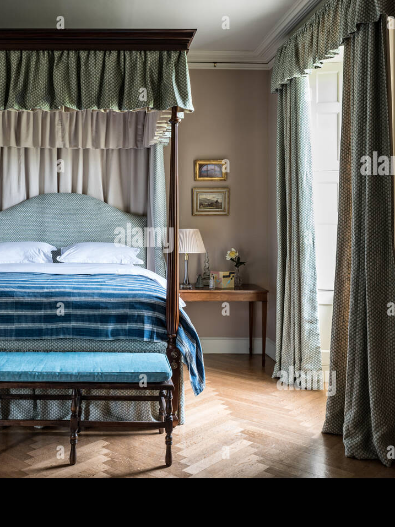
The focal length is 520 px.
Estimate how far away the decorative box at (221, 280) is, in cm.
491.8
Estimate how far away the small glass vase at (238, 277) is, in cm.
501.6
